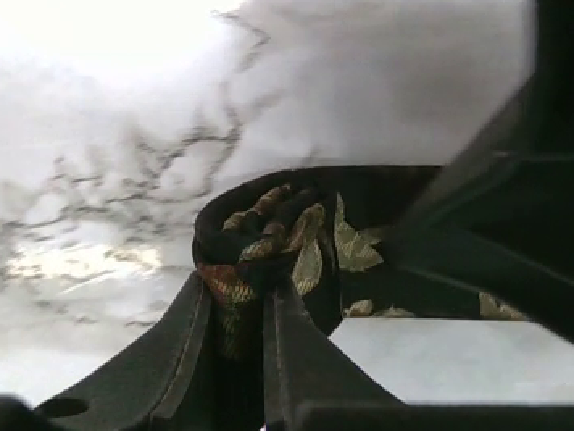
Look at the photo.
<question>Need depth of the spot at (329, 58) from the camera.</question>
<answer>18.3 centimeters</answer>
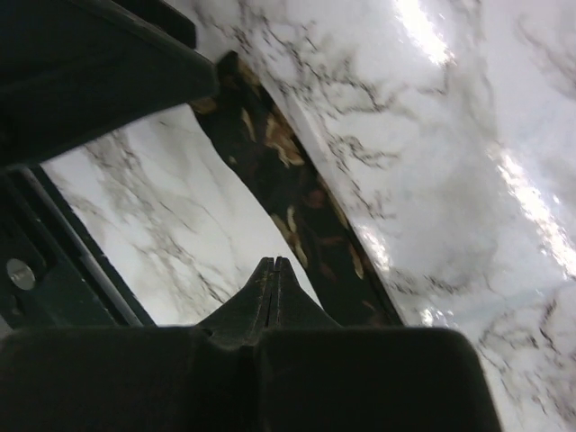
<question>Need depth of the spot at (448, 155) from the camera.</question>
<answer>16.9 centimeters</answer>
